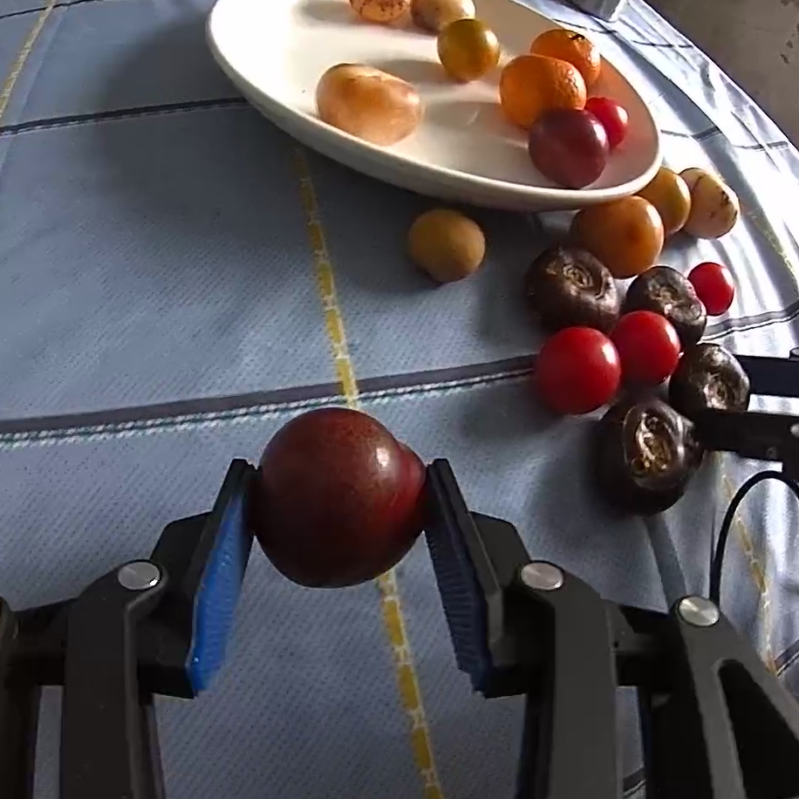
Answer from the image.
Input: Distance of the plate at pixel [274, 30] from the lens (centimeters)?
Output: 27
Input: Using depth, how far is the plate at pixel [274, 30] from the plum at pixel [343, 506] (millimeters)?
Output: 272
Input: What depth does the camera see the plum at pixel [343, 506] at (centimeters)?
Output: 10
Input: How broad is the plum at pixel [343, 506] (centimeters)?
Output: 4
